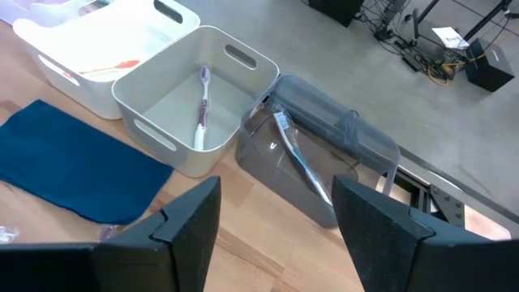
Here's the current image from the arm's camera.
Question: What distance along the pointing axis separates the jaws from the light grey bin at x=187, y=97?
Answer: 30.8cm

Question: Distance from the end of the fingers to the white bin at x=82, y=57, please.
Answer: 41.3cm

Question: Are my fingertips within 40cm of the purple-headed brush? (yes/no)
Answer: yes

Question: At what distance from the camera does the smoky bin at x=324, y=163 appear?
Answer: 40.8cm

Question: Looking at the gripper, is the smoky bin at x=324, y=163 off to its left or its right?
Answer: right

